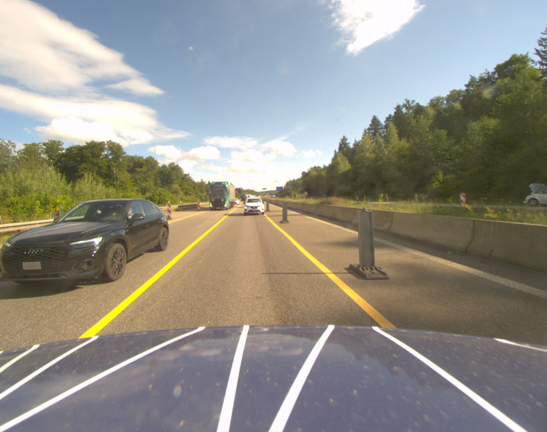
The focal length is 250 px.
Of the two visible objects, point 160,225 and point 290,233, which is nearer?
point 160,225

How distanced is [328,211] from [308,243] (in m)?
9.82

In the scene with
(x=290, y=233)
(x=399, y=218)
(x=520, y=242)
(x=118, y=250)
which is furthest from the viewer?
(x=290, y=233)

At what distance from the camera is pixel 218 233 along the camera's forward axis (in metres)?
11.8

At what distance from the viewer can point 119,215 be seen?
274 inches

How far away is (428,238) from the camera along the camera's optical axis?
8.23m

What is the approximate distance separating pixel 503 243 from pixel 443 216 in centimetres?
269

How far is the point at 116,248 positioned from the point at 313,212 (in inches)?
726

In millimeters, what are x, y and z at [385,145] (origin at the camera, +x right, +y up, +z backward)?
(22086, 14457, -52760)

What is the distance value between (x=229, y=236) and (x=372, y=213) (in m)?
6.53

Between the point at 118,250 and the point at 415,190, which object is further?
the point at 415,190

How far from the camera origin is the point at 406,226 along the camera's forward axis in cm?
941

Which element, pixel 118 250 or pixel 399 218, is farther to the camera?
pixel 399 218

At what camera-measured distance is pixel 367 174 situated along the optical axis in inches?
2398

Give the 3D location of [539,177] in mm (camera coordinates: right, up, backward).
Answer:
(22964, 3483, -24531)

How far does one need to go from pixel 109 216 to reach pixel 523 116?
4153 cm

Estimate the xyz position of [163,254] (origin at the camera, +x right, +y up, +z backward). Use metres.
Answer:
(-3.34, -1.16, -7.29)

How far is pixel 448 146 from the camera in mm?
43068

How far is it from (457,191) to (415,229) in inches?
1338

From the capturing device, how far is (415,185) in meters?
44.0

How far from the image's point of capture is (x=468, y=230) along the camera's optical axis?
692cm

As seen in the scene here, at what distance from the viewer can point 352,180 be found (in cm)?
7068

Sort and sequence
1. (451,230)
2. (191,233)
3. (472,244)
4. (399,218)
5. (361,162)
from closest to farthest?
(472,244) < (451,230) < (399,218) < (191,233) < (361,162)
